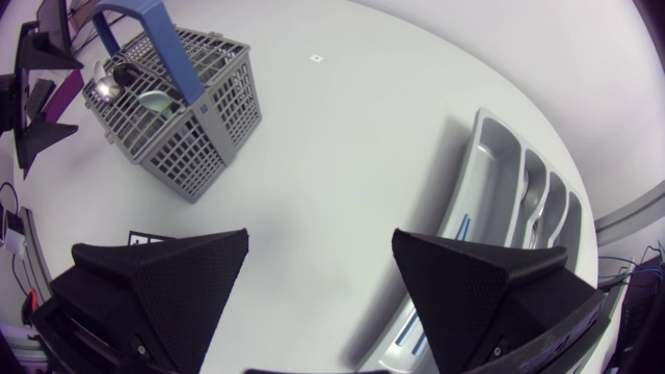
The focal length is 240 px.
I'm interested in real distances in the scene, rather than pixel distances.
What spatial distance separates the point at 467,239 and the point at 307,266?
19.5 centimetres

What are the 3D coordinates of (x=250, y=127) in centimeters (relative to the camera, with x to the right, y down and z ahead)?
(-8.6, -5.7, 27.0)

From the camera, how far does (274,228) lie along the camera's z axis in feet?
0.805

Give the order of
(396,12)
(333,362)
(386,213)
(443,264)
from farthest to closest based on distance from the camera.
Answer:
(396,12), (386,213), (333,362), (443,264)

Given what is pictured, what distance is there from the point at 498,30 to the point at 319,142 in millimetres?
472

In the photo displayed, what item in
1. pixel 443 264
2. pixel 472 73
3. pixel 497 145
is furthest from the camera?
pixel 472 73

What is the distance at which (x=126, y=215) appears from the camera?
23.4cm

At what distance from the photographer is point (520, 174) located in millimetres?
225

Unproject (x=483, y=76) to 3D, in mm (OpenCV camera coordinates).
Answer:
(338, -208, 382)

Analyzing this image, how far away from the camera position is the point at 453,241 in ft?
0.229

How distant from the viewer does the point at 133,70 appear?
0.183 metres

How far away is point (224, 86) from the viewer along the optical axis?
0.609ft

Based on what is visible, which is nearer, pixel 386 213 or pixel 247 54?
pixel 247 54

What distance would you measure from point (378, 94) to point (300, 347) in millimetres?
343

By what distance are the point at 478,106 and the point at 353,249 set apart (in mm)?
331

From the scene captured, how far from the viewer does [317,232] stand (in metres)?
0.246

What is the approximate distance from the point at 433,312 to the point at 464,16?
560 mm

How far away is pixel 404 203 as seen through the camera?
26.4 cm

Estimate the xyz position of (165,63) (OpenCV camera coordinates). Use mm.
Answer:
(-102, -72, 116)

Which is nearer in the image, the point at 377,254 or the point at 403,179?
the point at 377,254

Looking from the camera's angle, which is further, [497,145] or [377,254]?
[497,145]

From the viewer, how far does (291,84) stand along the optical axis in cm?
33.0

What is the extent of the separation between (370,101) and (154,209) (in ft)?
1.078
